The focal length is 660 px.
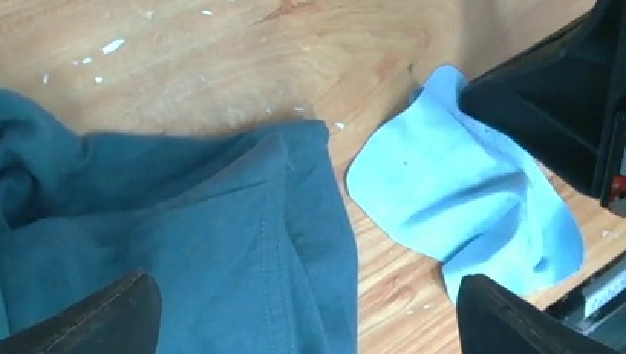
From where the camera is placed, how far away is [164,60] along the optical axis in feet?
0.823

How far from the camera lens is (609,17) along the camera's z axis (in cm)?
22.9

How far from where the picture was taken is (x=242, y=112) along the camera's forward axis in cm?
26.8

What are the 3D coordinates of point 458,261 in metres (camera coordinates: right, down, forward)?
(0.071, 0.042, 0.324)

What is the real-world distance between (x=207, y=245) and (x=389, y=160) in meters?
0.112

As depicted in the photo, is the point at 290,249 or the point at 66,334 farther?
the point at 290,249

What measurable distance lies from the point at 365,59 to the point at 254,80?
0.053m

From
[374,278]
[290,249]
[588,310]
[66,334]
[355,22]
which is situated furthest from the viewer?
[588,310]

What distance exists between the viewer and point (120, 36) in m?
0.242

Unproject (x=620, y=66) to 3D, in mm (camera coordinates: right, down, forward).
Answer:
(103, -37, 223)

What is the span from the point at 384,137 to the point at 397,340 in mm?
99

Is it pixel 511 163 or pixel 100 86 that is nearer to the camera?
pixel 100 86

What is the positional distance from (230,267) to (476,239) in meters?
0.145

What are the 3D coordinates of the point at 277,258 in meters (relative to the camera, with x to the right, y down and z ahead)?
(-0.014, 0.032, 0.256)

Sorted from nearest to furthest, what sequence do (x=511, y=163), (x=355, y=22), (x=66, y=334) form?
(x=66, y=334) → (x=355, y=22) → (x=511, y=163)

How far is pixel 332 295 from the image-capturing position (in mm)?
287

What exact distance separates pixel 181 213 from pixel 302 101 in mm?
89

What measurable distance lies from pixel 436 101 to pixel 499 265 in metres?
0.087

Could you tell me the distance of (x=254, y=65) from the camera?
268mm

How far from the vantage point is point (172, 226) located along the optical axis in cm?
21.0

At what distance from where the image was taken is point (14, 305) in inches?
8.02

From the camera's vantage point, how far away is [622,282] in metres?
0.393

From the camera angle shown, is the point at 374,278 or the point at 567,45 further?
the point at 374,278
